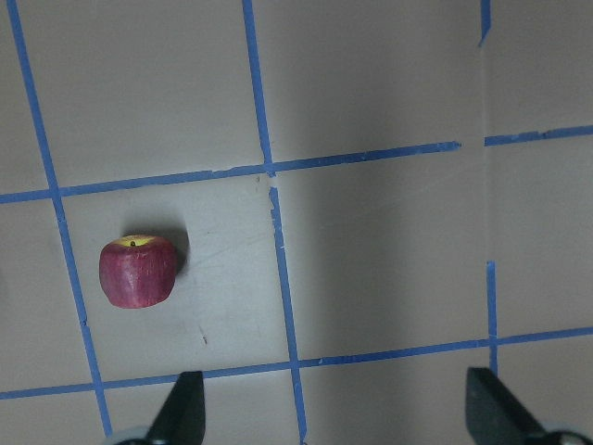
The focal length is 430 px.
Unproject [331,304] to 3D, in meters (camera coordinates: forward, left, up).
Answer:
(0.503, -0.038, -0.094)

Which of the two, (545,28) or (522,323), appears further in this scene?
(522,323)

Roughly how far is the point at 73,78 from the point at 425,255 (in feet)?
1.396

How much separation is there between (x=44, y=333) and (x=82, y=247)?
117 mm

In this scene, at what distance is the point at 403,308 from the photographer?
0.504 metres

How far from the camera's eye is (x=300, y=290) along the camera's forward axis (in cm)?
49.9

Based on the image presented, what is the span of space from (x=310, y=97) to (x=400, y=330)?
0.287 m

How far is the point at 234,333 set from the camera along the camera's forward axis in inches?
20.04

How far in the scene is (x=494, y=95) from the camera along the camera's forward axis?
1.495 feet

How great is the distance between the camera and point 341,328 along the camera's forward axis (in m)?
0.509

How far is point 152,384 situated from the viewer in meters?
0.521

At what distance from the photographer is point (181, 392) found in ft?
0.423

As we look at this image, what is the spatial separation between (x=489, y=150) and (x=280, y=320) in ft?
0.992

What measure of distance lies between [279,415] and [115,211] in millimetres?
313

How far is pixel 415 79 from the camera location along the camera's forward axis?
17.77 inches

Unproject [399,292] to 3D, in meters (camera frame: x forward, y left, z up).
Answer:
(0.500, -0.117, -0.079)

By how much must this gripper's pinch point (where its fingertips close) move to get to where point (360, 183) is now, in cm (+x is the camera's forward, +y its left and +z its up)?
(31.3, -5.6, 10.3)

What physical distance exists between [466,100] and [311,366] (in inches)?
13.76

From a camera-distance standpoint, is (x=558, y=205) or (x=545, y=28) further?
(x=558, y=205)

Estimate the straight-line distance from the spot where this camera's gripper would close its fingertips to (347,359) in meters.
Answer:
0.375

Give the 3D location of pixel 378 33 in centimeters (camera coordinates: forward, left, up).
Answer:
(44.2, -8.2, 19.6)

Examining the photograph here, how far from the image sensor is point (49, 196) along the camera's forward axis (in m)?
0.472

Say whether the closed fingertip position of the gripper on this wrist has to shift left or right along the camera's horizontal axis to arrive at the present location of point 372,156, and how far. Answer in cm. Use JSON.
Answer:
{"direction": "right", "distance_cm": 6.8}

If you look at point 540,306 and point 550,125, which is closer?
point 550,125

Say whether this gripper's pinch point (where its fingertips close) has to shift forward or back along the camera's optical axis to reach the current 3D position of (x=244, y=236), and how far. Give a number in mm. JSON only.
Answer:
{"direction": "forward", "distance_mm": 325}
